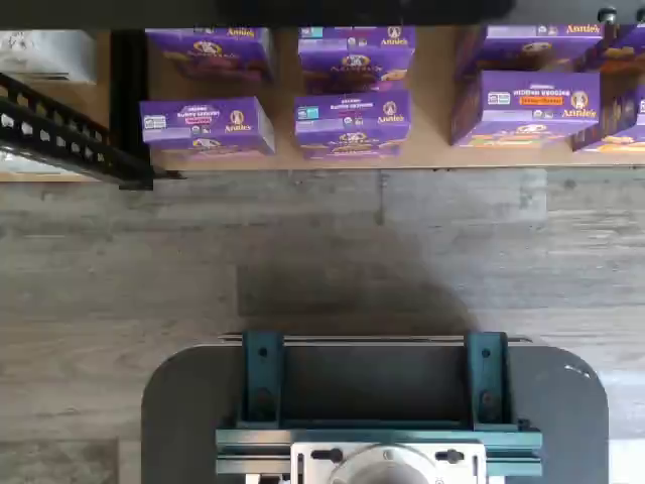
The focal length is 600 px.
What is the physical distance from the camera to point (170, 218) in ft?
3.423

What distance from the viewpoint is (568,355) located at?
67.3cm

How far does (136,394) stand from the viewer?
1046mm

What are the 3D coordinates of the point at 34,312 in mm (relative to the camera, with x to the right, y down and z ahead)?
(-510, 101, 1053)

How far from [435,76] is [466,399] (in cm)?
51.2

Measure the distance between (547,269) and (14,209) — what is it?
913mm

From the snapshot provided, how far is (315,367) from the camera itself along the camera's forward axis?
2.259ft

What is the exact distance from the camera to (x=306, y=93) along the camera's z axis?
3.121ft

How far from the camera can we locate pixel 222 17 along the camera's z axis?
0.333 m

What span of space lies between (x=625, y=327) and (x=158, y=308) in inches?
30.80

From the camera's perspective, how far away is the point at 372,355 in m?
0.687

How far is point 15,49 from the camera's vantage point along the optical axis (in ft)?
2.604

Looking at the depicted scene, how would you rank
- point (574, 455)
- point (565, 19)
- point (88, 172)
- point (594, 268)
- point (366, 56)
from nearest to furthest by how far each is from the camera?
point (565, 19) → point (574, 455) → point (366, 56) → point (88, 172) → point (594, 268)

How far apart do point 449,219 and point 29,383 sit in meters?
0.773

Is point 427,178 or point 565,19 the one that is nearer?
point 565,19

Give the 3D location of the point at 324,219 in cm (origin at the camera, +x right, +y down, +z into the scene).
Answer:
(-1.2, -5.8, 103.2)

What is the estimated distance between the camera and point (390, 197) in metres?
1.027

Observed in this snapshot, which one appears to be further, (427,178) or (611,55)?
(427,178)

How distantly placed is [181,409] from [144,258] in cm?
42.4

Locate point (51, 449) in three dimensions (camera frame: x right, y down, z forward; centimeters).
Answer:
(-48.0, 33.7, 105.2)

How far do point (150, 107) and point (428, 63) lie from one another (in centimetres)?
43.6

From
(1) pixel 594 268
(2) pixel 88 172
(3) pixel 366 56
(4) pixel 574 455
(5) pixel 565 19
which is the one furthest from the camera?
(1) pixel 594 268

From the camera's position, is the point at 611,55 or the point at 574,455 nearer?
the point at 574,455
